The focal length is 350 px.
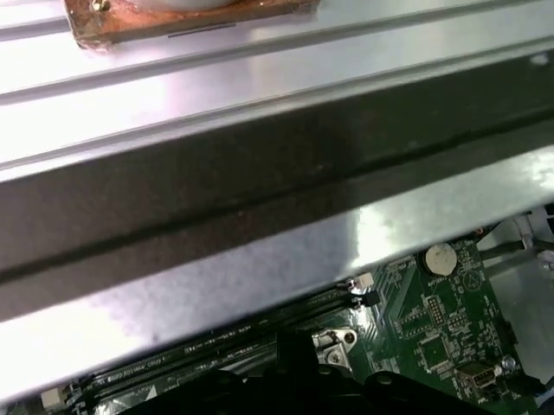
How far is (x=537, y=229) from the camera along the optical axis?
9.16 inches

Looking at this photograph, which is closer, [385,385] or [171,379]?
[385,385]

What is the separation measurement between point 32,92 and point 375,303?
218mm

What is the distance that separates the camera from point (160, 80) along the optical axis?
0.202m

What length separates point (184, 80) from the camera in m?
0.205

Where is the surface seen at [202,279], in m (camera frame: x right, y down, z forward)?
(-0.007, 0.006, 0.032)

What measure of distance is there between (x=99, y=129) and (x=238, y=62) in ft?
0.299

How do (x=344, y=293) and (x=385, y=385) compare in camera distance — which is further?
(x=344, y=293)

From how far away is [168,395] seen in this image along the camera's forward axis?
3.65 inches

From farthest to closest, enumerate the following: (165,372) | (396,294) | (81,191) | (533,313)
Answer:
(533,313)
(396,294)
(165,372)
(81,191)

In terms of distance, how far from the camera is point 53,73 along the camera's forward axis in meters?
0.195

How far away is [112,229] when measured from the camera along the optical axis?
1.20 inches

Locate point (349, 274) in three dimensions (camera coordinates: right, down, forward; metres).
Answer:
(0.008, 0.007, 0.036)

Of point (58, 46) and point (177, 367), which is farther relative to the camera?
point (58, 46)

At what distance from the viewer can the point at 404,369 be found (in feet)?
0.614

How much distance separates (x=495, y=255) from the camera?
226mm

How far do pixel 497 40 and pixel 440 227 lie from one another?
28.1cm

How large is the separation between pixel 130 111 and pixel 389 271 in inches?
6.84

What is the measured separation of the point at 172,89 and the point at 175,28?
39 millimetres

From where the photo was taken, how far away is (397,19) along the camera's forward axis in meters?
0.239

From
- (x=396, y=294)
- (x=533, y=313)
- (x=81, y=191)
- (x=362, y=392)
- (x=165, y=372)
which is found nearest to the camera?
(x=81, y=191)

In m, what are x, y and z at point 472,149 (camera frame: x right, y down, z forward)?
(0.023, -0.007, 0.040)
